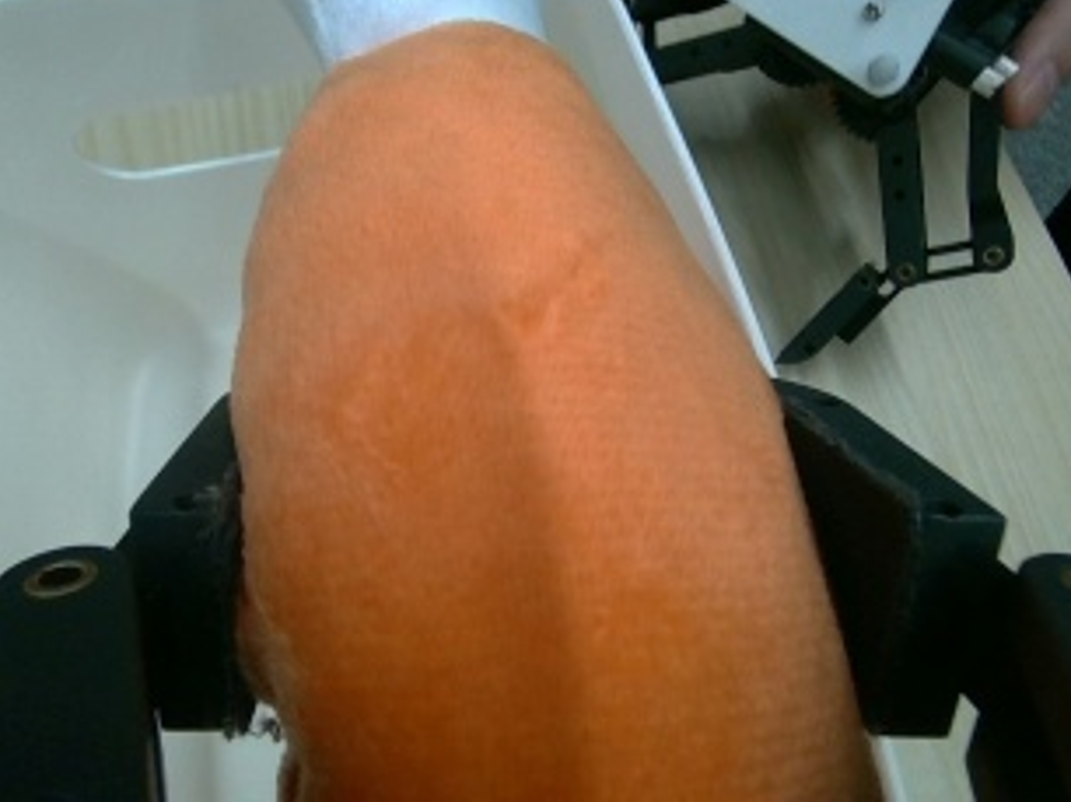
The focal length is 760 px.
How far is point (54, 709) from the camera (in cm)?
5.1
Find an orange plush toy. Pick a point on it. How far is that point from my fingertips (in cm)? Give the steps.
Where the fingertips would meet: at (527, 425), depth: about 11.2 cm
Orange plush toy: at (537, 618), depth: about 6.1 cm
Forward = object depth - fingertip depth = 6.1 - 11.2 = -5.1 cm
Right of the fingertips: about -0.4 cm
Down from the fingertips: about 1.3 cm
Total distance = sqrt(forward^2 + right^2 + down^2) = sqrt((-5.1)^2 + (-0.4)^2 + 1.3^2) = 5.3 cm
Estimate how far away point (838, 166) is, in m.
0.295
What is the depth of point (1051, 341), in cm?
26.7
